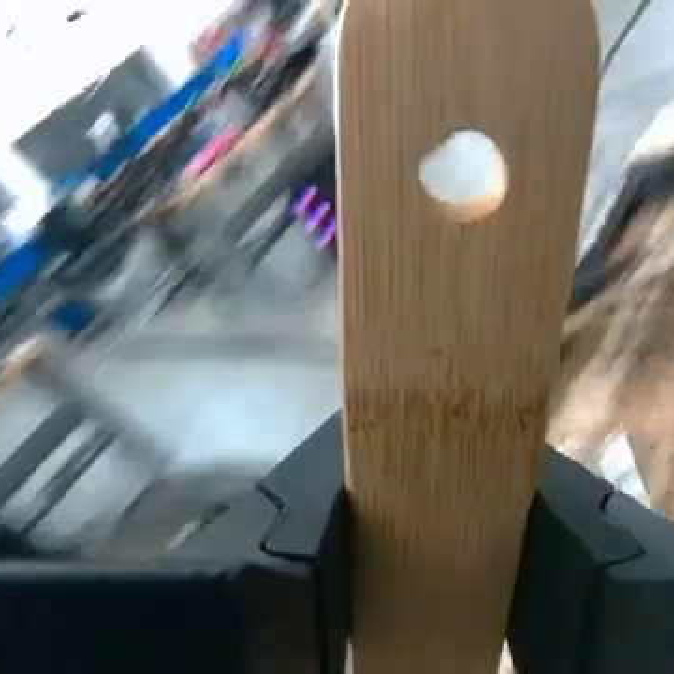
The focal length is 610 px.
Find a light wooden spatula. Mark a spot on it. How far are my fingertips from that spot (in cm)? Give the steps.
Where the fingertips would meet: at (425, 448), depth ≈ 11.0 cm
Light wooden spatula: at (459, 225), depth ≈ 6.0 cm
Ahead = object depth − fingertip depth = 6.0 − 11.0 = -5.0 cm
Right of the fingertips ≈ -0.1 cm
Down from the fingertips ≈ -3.1 cm
Straight-line distance = √(ahead² + right² + down²) = √((-5.0)² + (-0.1)² + (-3.1)²) = 5.9 cm
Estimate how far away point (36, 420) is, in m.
2.773
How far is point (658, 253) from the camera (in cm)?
61.5
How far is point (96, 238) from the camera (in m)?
3.478
